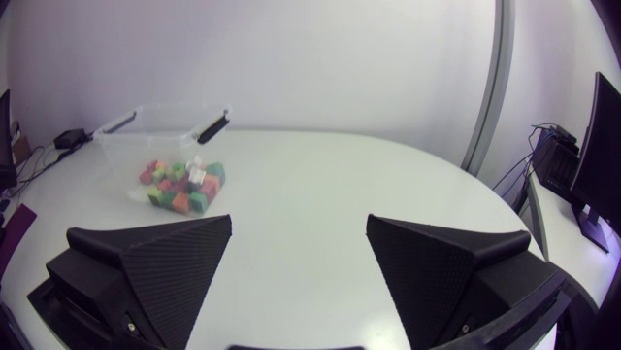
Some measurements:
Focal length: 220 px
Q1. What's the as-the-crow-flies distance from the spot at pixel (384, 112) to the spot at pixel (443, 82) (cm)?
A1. 27 centimetres

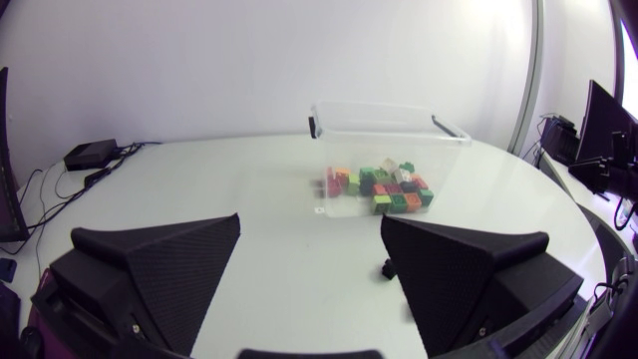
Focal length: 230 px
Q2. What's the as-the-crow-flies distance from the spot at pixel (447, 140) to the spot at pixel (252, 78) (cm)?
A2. 56 centimetres

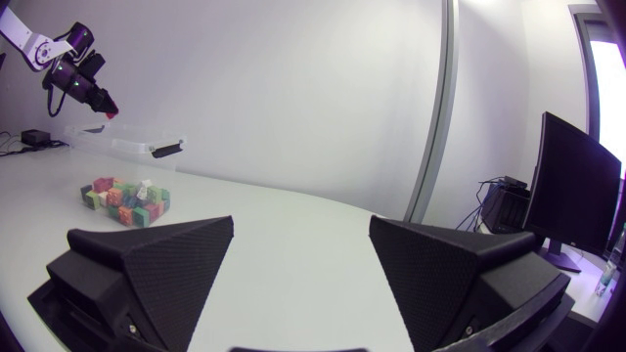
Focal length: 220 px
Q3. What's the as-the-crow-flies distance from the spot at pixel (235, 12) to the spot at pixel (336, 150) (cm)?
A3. 66 centimetres

